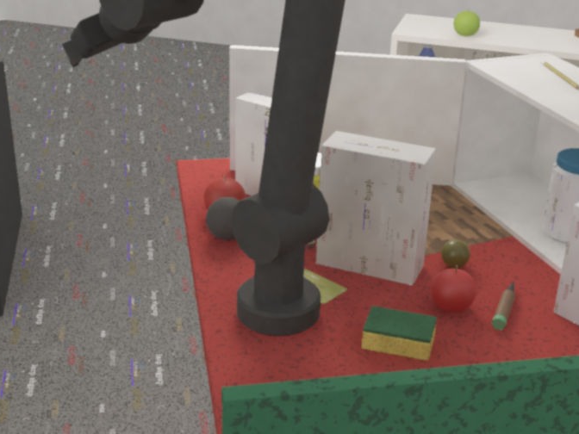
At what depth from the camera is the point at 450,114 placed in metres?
1.53

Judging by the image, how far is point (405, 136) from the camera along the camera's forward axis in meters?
1.56

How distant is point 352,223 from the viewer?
1.29 metres

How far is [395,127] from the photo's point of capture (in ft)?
5.11

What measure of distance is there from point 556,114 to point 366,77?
0.35 meters

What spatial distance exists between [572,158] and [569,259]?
228mm

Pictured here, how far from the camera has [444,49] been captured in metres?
2.84

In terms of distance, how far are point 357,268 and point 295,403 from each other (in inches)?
20.93

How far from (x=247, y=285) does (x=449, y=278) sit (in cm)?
27.1

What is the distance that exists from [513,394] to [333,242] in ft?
1.68

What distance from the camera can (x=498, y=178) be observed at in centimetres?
161.1

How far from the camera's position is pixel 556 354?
3.783ft

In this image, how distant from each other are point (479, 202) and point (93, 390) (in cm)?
131.7

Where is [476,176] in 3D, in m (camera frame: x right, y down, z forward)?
(0.333, -0.071, 1.600)

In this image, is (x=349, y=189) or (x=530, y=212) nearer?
(x=349, y=189)

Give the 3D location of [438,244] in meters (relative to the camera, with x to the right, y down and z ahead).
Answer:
(0.231, 0.044, 1.404)

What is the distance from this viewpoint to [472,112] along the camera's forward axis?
1.53 meters

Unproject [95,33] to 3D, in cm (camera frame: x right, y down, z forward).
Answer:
(-24.6, -23.3, 114.8)

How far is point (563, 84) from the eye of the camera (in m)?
1.40
